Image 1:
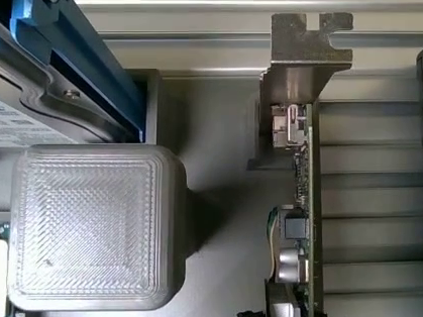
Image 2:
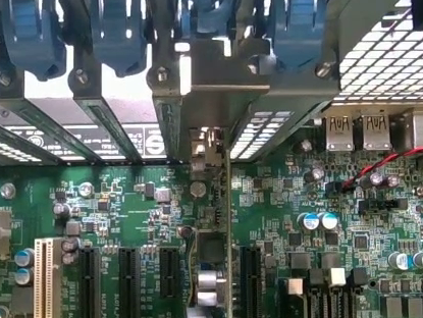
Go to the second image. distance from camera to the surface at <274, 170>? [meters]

Around 0.215 meters.

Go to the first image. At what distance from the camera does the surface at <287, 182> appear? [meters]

Around 0.207 meters.

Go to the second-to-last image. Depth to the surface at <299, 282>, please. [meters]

Around 0.133 meters.

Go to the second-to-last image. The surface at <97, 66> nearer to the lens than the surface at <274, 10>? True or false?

True.

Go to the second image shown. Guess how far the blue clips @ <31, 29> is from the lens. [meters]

Around 0.087 meters.

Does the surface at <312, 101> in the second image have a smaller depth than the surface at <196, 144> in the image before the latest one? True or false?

True.

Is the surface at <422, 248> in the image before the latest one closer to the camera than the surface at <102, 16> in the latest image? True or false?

False.

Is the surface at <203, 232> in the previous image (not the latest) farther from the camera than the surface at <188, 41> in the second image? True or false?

True.

